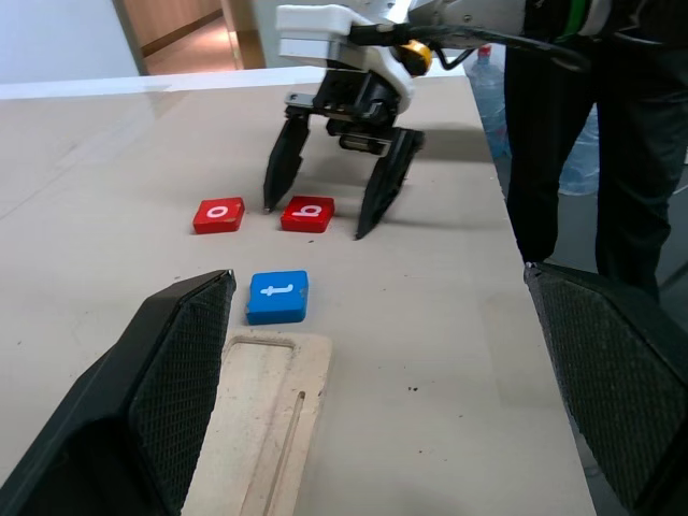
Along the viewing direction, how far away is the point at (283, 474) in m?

Approx. 0.157 m.

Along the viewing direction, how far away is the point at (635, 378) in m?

Approx. 0.065 m.

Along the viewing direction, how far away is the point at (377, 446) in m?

Approx. 0.166 m.

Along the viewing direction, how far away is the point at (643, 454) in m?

Approx. 0.063 m.

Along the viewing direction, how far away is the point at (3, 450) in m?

Approx. 0.177 m.

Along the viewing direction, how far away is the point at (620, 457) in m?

Approx. 0.068 m.

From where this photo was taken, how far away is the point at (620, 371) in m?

Approx. 0.068 m.

